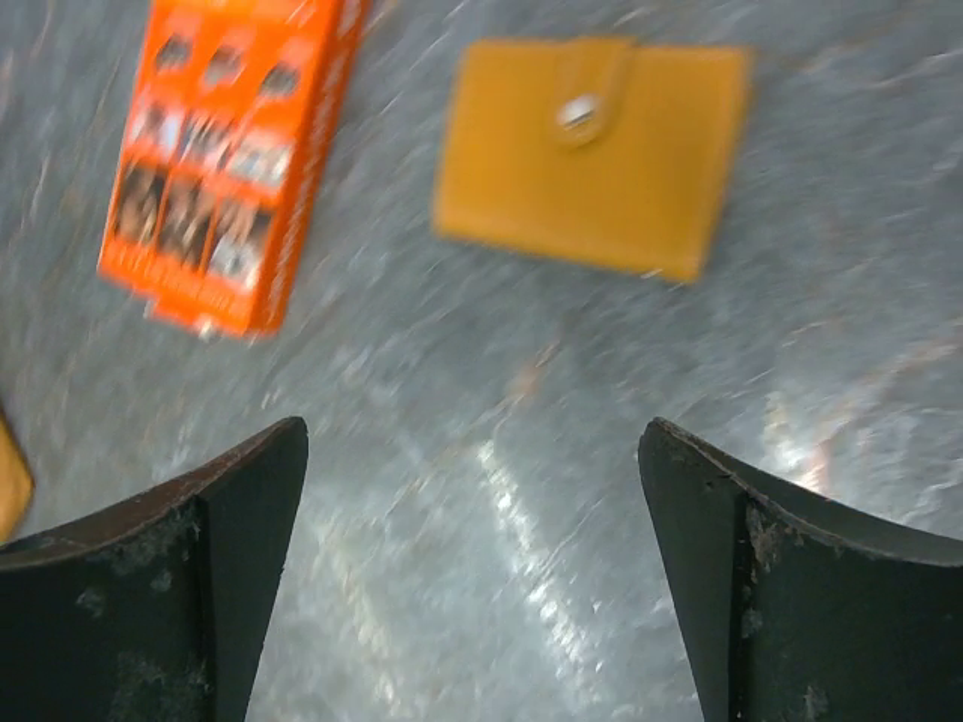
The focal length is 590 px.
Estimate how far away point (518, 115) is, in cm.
22.2
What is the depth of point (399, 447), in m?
0.27
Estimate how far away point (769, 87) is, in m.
0.21
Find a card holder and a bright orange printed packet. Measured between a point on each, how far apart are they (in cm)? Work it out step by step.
Card holder: at (592, 151), depth: about 21.3 cm
Bright orange printed packet: at (226, 158), depth: about 26.2 cm
Offset in the image plane: about 15.5 cm
Depth offset = 26.2 - 21.3 = 4.9 cm
Straight-line distance = sqrt(offset in the image plane^2 + depth offset^2) = sqrt(15.5^2 + 4.9^2) = 16.3 cm
